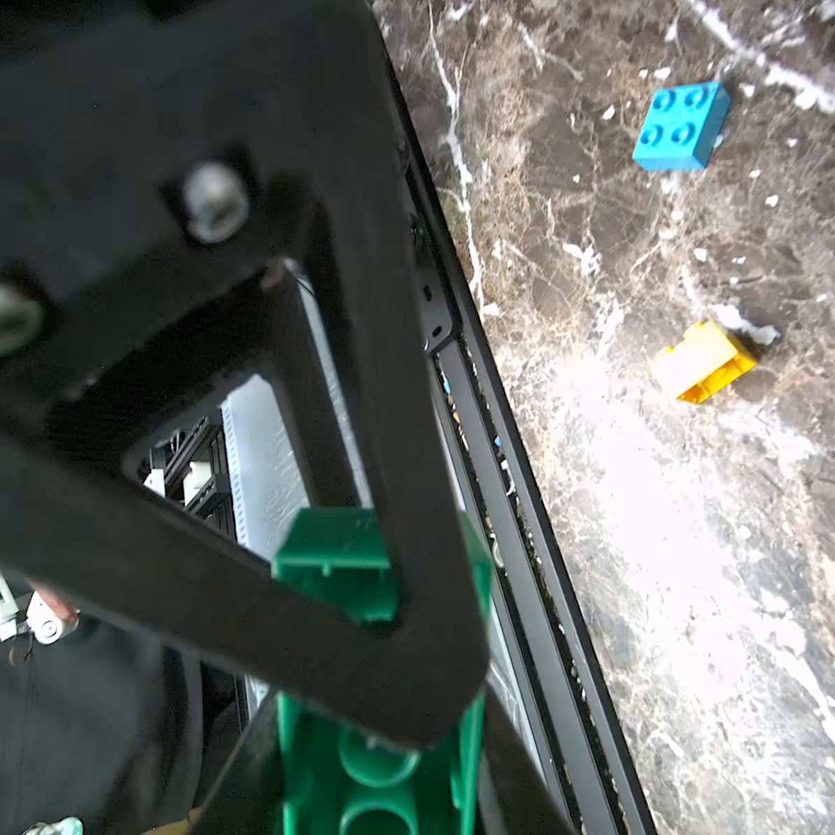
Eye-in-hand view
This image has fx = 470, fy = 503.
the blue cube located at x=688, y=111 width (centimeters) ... 3.6
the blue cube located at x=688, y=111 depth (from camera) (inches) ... 9.4
